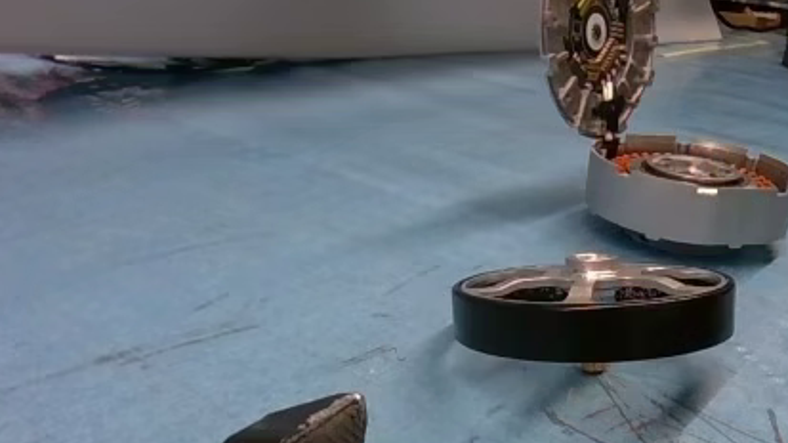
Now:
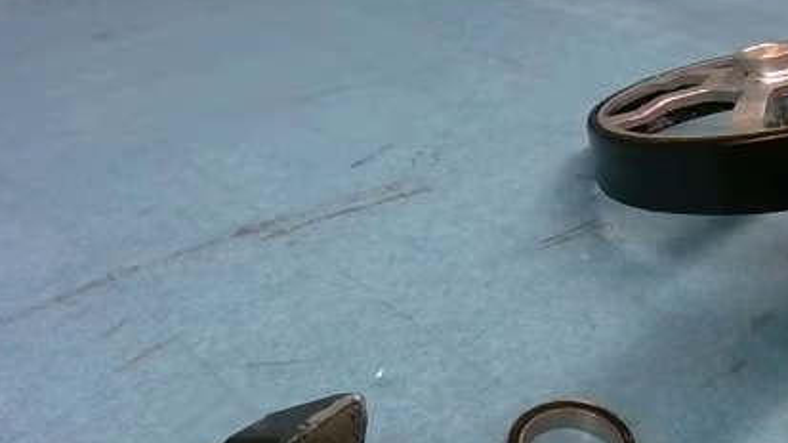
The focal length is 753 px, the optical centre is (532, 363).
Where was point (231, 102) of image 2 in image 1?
[92, 259]
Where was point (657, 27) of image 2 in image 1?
[450, 201]
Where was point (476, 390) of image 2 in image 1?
out of view
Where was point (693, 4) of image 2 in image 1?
[481, 183]
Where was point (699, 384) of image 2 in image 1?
out of view
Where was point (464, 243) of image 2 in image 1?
[281, 364]
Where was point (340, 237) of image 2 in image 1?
[183, 362]
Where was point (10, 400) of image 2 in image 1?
out of view
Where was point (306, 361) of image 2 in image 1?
out of view
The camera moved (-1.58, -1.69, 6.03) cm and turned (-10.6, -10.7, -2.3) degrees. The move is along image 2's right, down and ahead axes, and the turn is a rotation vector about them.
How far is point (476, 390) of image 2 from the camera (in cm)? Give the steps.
Match in image 1: out of view, so can't triangulate
Depth ≈ 12.8 cm
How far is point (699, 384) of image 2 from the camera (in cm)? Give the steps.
Match in image 1: out of view, so can't triangulate
Depth ≈ 13.1 cm
